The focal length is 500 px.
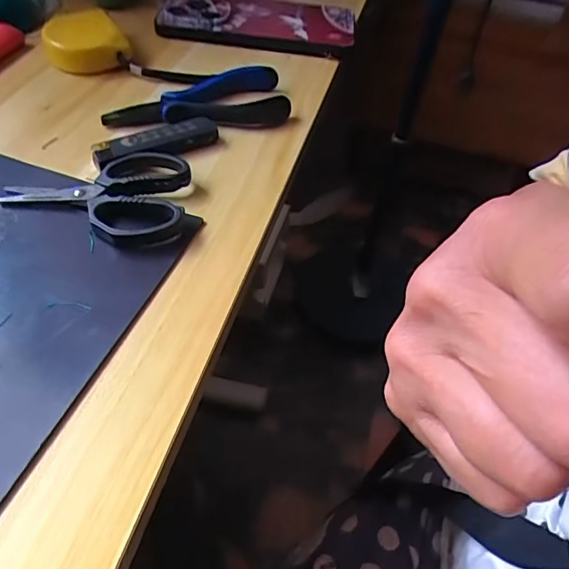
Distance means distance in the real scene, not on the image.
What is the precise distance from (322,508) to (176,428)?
0.857 metres

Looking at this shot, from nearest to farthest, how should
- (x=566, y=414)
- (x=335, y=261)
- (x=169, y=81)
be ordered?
(x=566, y=414)
(x=169, y=81)
(x=335, y=261)

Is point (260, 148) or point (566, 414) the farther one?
point (260, 148)

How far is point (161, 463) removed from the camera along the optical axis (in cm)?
18.9

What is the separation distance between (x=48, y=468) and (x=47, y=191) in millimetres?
156

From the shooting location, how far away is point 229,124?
0.336 metres

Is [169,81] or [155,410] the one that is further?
[169,81]

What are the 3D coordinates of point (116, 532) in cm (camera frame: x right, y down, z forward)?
(-5.9, 8.7, 17.0)

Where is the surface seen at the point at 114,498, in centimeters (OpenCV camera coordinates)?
(-6.2, 7.8, 17.8)

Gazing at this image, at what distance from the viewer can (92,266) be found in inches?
9.80

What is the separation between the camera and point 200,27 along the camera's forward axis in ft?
1.354

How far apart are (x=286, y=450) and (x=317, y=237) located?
2.210 ft

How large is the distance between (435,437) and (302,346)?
3.464 ft

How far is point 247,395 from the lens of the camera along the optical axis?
111.1cm

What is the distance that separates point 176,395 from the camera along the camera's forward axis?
8.05 inches

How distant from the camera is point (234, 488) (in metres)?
1.012

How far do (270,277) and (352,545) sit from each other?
2.767 ft

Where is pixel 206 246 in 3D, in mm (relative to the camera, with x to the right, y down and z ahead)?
(-42, -20, 266)

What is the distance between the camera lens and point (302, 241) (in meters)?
1.504

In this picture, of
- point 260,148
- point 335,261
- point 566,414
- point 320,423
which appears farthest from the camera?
point 335,261

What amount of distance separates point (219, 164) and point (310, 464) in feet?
2.821

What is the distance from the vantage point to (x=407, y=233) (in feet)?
4.815

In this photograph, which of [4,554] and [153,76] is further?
[153,76]
